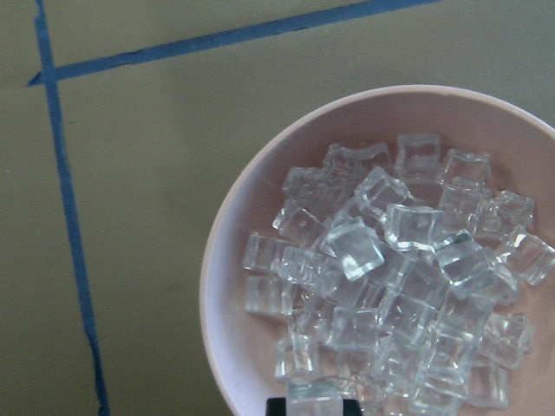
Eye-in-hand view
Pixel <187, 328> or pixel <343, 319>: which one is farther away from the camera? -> Pixel <187, 328>.
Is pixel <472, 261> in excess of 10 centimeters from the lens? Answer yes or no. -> Yes.
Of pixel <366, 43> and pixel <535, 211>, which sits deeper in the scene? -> Pixel <366, 43>.
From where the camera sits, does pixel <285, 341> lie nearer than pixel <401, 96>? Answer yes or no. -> No.
